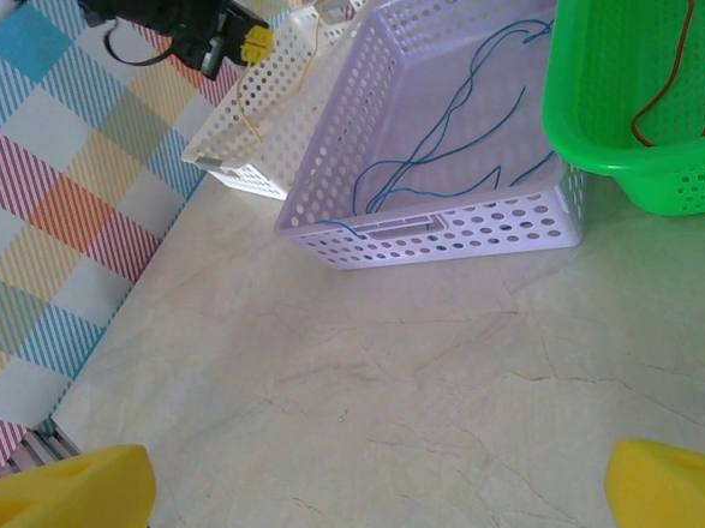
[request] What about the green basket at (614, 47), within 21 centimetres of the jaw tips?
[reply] no
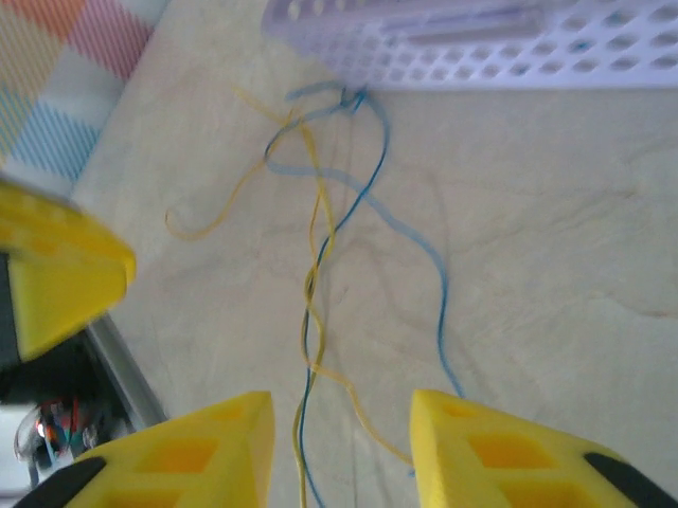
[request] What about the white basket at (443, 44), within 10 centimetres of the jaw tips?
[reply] no
